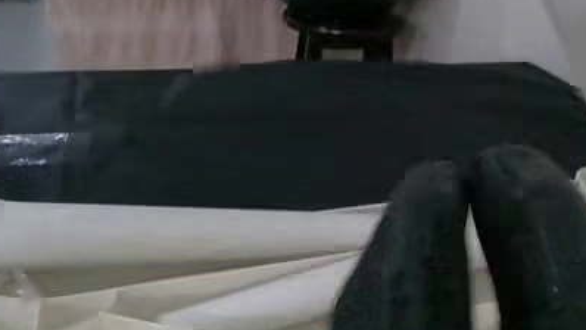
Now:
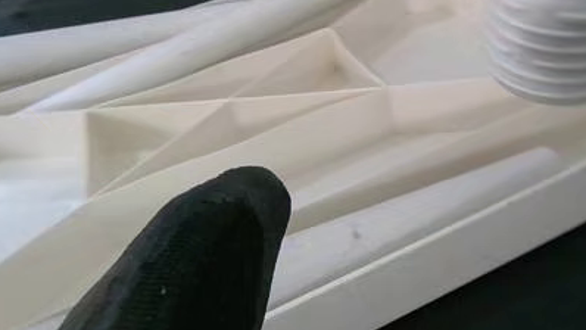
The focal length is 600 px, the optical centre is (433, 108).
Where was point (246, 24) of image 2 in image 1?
hidden
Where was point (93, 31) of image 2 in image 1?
[274, 226]
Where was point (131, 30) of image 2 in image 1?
[316, 235]
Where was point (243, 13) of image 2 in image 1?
hidden
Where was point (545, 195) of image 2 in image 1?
out of view
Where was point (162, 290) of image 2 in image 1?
on the gripper
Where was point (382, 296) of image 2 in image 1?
out of view
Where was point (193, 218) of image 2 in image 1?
on the gripper
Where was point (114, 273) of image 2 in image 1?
on the gripper
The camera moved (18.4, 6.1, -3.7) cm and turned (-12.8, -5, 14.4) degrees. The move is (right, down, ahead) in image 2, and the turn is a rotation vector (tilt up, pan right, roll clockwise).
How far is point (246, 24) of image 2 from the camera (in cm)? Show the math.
Same point in image 1: hidden, so can't triangulate
Depth ≈ 40.1 cm
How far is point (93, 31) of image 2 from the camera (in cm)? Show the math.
Same point in image 1: (274, 226)
Lens distortion: small
Corrected for the turn = (274, 226) rotated by (12.8, 5, -14.4) degrees = (348, 119)
Disparity in x = 348 - 93 = 255 px
Pixels from centre = 348 - 433 = -85 px
Depth = (focal length × move right - pixels from centre × move ahead) / disparity = (600 × 18.4 - (-85) × (-3.7)) / 255 = (11040 - 314.5) / 255 = 10725.5 / 255 = 42.1 cm
